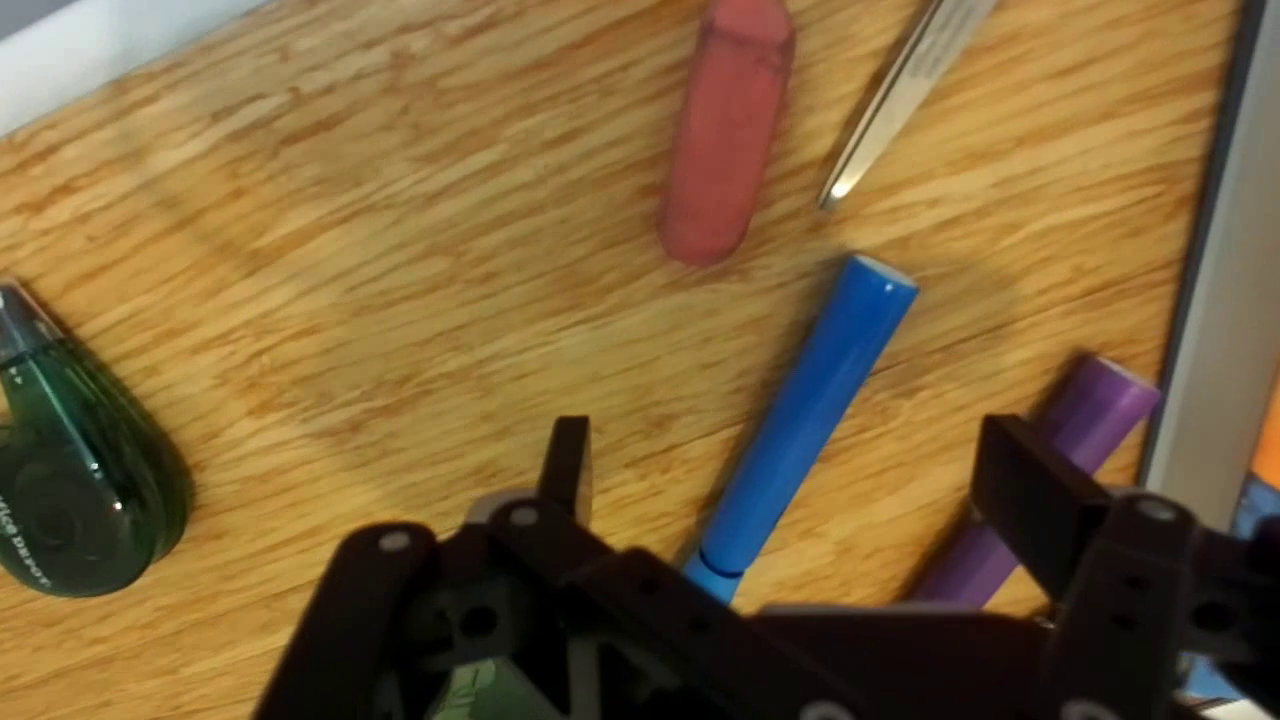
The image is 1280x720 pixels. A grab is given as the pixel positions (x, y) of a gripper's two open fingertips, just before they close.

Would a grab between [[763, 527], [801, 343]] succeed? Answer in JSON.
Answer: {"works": false, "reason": "too_narrow"}

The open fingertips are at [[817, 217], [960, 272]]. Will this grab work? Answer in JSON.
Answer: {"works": false, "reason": "slips"}

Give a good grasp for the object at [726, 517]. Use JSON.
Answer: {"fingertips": [[723, 403], [853, 451]]}

